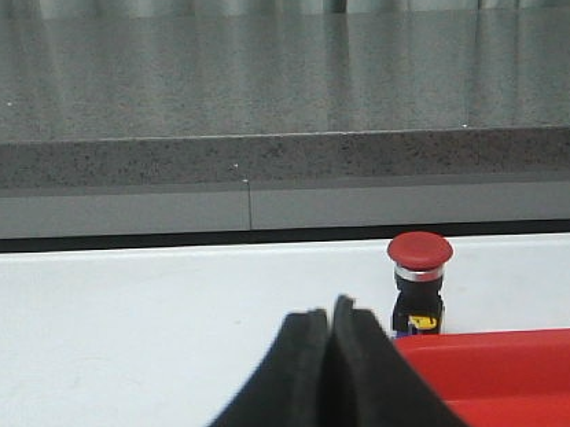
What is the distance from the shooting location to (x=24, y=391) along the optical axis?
1.368 feet

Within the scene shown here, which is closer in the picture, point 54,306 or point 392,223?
point 54,306

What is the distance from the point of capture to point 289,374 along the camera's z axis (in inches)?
3.81

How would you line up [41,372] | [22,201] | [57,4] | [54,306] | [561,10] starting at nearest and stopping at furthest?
[41,372] → [54,306] → [22,201] → [561,10] → [57,4]

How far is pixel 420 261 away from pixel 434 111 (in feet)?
0.711

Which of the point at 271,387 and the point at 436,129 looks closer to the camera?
the point at 271,387

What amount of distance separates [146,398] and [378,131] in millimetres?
260

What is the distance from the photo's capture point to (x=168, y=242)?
1.917 feet

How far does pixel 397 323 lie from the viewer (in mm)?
408

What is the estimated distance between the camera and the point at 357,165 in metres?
0.534

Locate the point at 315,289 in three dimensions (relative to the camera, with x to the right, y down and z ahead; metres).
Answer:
(0.023, 0.056, 0.503)

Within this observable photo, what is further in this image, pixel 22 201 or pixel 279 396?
pixel 22 201

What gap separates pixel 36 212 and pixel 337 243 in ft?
0.818

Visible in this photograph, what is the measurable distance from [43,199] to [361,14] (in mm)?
673

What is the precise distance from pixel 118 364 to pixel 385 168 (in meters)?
0.247

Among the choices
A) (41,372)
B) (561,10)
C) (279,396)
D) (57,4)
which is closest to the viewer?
(279,396)

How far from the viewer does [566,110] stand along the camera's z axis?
547mm

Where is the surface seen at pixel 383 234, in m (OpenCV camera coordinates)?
(0.085, 0.018, 0.576)

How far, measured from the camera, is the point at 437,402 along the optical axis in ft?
0.282

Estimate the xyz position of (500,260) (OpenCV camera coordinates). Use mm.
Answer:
(171, 37, 525)

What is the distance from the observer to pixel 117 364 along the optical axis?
0.435 meters

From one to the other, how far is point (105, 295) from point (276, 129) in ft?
0.593

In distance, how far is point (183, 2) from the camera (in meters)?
1.103
